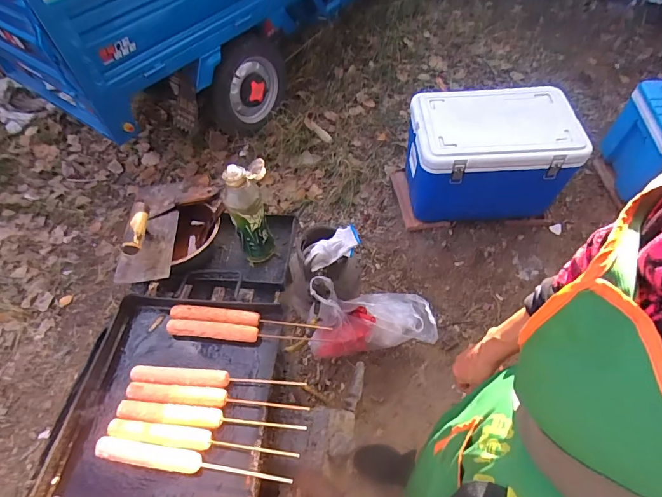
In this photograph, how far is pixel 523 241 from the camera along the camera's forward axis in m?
1.565

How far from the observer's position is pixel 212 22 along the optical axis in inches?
59.96

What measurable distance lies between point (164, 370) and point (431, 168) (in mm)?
1048

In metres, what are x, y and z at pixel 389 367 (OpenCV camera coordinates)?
(0.202, 0.408, 1.329)

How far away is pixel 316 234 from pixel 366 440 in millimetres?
665

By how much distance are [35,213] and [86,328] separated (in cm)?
73.8

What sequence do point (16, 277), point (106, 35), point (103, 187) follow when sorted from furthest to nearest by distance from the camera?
point (103, 187) > point (16, 277) > point (106, 35)

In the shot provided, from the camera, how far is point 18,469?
121.2cm

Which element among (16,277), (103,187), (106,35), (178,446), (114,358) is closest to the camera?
(178,446)

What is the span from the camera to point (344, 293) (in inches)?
46.56

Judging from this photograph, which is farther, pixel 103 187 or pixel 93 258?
pixel 103 187

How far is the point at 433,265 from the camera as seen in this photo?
1539 mm

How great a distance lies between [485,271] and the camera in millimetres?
1505

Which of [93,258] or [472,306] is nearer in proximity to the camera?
[472,306]

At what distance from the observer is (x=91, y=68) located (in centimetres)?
122.6

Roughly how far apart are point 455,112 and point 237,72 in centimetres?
98.7

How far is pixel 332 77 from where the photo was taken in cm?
215.6

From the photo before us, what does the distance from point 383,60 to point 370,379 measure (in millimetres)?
1736

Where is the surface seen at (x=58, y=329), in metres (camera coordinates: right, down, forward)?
(-1.018, 0.302, 1.445)

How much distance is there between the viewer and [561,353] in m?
0.238

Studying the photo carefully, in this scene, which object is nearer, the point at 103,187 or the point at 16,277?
the point at 16,277

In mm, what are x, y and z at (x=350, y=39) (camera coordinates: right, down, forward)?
(119, -1286, 2381)

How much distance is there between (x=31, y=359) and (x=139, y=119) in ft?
4.349
